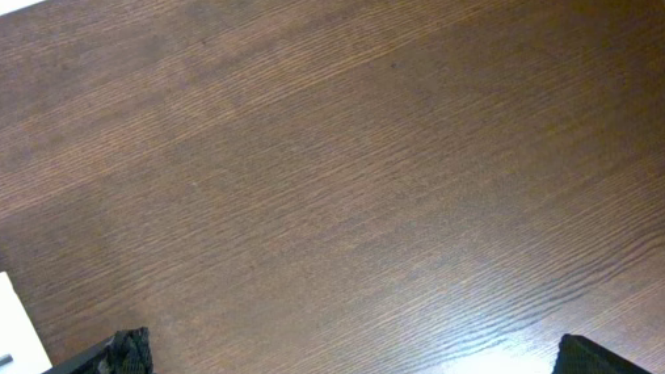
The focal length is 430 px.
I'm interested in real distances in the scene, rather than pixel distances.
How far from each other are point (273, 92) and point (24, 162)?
0.680ft

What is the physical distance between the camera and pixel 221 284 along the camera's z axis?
349 millimetres

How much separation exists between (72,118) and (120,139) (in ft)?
0.14

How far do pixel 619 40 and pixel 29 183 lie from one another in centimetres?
54.0

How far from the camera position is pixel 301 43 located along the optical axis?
377 mm

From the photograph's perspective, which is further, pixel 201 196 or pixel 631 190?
pixel 631 190

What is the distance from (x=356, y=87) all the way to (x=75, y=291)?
0.932 feet

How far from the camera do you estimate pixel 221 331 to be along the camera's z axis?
1.132ft

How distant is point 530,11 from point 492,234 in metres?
0.21

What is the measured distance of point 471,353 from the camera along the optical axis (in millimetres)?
357

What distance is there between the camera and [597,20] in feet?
1.31

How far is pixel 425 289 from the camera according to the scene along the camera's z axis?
36.0 centimetres

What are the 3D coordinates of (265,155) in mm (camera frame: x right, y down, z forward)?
(-56, -26, 363)

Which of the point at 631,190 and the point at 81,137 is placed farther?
the point at 631,190

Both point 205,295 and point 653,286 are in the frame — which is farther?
point 653,286

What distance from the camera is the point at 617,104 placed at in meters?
0.39

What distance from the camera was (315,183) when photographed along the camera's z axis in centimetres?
36.4

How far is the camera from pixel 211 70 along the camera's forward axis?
36.8 centimetres

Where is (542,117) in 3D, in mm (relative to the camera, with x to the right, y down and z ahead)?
(194, -64, 385)

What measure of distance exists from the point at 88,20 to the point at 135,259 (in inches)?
8.03

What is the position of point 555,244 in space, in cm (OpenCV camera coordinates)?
(20.1, 5.2, 37.3)
